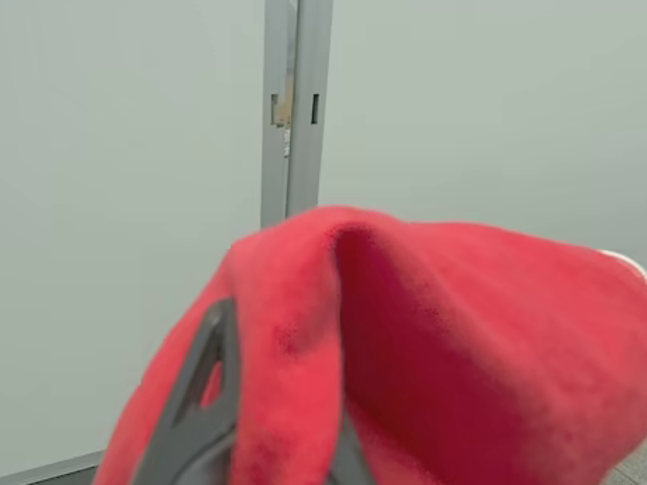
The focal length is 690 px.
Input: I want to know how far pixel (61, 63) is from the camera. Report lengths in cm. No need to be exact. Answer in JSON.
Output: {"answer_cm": 65}
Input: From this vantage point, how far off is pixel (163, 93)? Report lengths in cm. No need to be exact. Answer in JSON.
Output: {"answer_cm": 72}
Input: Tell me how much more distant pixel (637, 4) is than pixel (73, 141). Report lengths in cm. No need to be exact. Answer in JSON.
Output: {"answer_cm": 37}
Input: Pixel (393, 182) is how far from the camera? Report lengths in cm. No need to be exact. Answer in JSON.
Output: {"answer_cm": 92}
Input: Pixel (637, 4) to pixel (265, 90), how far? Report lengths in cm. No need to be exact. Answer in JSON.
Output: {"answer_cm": 59}
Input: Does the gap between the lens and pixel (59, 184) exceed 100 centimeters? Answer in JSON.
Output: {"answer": false}
